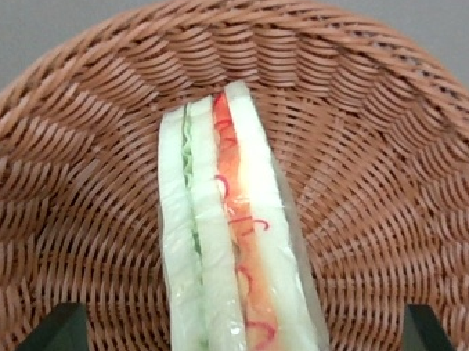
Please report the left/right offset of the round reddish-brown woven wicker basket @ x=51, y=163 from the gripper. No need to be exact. The left/right displacement of the round reddish-brown woven wicker basket @ x=51, y=163 relative to the tool tip is 11 centimeters to the left.
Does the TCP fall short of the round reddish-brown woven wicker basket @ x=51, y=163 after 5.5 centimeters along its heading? Yes
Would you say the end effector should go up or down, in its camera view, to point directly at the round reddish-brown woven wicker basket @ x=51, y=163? As shown by the wrist cam, the gripper reaches the round reddish-brown woven wicker basket @ x=51, y=163 in aim by moving up.
